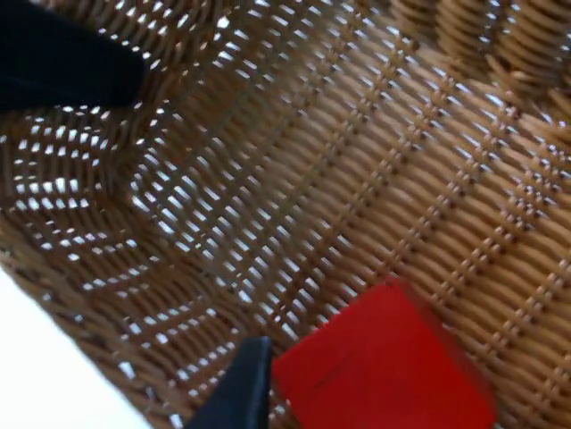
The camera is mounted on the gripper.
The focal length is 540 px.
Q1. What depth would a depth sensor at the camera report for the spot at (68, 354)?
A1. Along the camera's viewing axis, the spot at (68, 354) is 38.9 cm out.

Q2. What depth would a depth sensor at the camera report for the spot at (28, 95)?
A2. Along the camera's viewing axis, the spot at (28, 95) is 21.5 cm out.

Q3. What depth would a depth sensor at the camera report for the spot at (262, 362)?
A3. Along the camera's viewing axis, the spot at (262, 362) is 10.3 cm out.

